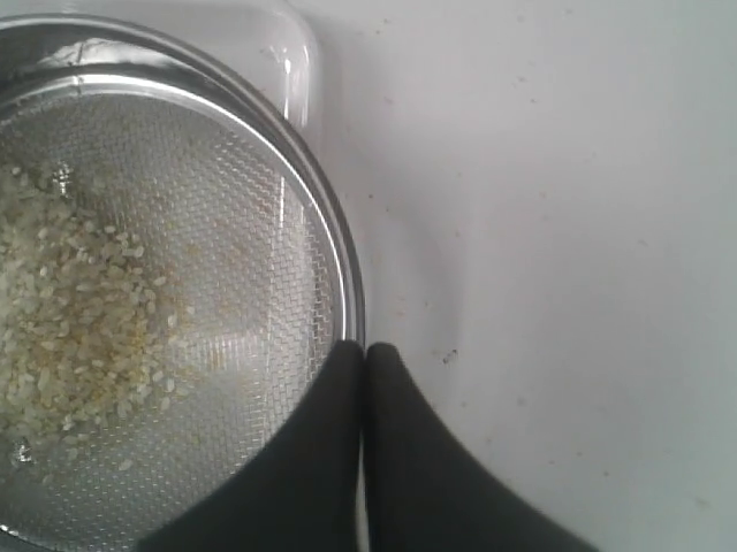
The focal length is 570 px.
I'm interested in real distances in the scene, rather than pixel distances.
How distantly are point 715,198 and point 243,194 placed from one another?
0.658ft

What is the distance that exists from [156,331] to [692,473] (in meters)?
0.228

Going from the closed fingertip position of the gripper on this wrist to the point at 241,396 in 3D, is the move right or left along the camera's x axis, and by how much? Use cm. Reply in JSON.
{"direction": "left", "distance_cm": 5.1}

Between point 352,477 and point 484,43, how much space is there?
0.218 metres

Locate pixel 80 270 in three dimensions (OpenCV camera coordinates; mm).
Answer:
(-116, 8, 232)

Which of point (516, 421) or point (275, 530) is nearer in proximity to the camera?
point (275, 530)

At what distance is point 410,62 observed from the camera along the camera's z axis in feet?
0.819

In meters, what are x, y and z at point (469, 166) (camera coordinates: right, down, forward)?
(0.044, -0.037, 0.246)

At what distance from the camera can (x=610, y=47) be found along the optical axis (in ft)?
0.823

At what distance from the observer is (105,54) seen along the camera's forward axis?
22.1 centimetres

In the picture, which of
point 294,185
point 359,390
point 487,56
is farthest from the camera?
point 487,56

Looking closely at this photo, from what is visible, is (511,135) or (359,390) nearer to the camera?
(359,390)

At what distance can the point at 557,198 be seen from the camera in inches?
9.63

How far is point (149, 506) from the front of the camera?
0.223 metres

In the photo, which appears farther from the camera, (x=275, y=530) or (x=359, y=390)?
(x=359, y=390)

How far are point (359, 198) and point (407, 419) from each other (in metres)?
0.161

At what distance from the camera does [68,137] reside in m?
0.240

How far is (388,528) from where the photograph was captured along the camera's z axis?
6.9 centimetres

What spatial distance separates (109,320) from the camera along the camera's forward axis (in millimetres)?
232

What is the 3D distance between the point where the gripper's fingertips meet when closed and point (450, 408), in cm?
12.7

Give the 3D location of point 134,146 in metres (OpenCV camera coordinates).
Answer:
(-0.097, -0.044, 0.239)

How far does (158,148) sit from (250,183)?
42 mm

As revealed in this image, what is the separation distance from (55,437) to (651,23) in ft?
1.001

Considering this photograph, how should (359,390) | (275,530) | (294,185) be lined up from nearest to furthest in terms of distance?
(275,530) < (359,390) < (294,185)

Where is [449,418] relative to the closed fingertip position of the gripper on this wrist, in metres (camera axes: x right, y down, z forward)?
(0.035, 0.038, 0.117)

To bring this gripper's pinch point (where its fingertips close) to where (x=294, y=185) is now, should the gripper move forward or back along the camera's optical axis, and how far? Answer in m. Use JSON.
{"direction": "forward", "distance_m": 0.108}

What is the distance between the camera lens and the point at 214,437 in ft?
0.755
